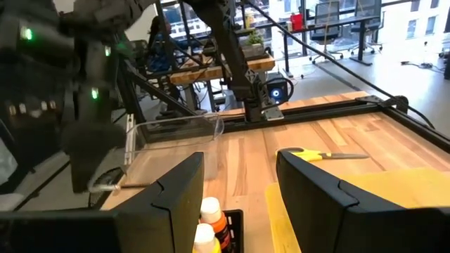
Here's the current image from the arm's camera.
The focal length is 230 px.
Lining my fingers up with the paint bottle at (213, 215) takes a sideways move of 2.5 cm left.
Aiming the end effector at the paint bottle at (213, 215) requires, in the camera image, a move down.
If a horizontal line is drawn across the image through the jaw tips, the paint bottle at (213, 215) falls below it.
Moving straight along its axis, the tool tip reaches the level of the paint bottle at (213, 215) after 13.8 cm.
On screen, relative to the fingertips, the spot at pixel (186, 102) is higher.
